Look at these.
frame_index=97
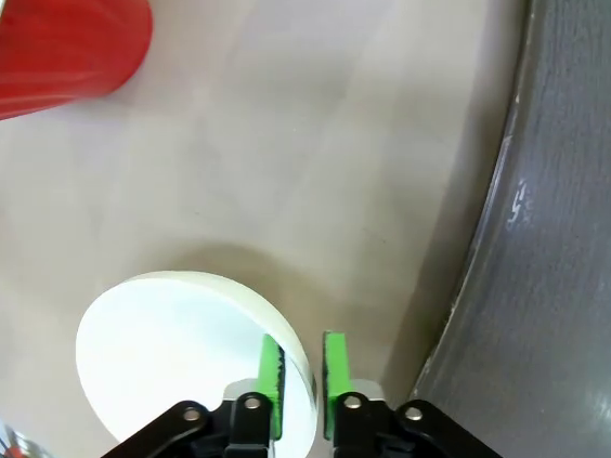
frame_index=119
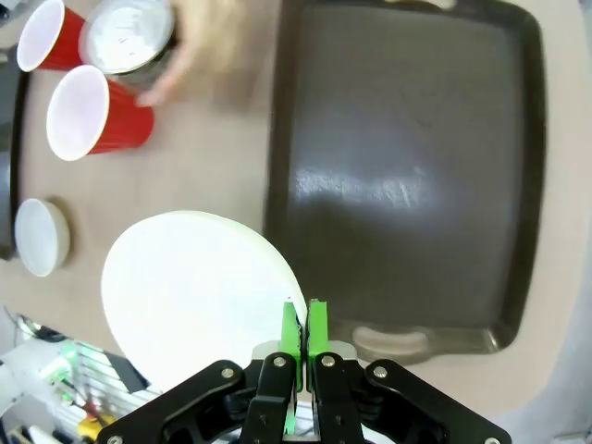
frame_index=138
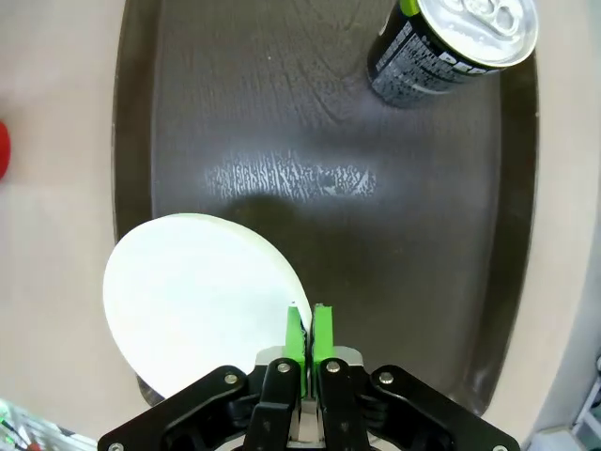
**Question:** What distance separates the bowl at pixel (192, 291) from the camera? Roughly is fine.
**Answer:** 16 centimeters

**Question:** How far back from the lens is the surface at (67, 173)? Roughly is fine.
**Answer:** 26 centimeters

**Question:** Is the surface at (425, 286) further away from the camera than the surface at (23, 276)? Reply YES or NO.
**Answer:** NO

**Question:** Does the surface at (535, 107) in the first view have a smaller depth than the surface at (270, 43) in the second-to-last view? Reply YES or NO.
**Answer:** YES

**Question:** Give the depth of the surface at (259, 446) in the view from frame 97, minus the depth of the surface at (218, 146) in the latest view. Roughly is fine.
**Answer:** -14 centimeters

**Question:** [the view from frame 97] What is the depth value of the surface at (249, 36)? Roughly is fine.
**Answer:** 16 centimeters

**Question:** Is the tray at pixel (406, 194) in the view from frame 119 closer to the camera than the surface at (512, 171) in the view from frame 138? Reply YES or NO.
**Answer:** NO

